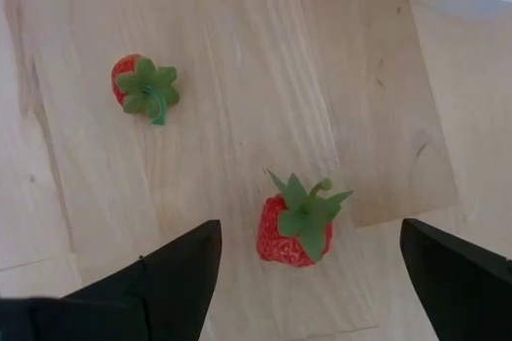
If the picture were rotated 270 degrees clockwise, would the strawberry at (288, 248) appear above or below the green leaf cap at (144, 84)?
above
If the gripper is at the image centre, which way, left or right, must it move in the image to reach the green leaf cap at (144, 84)?
left
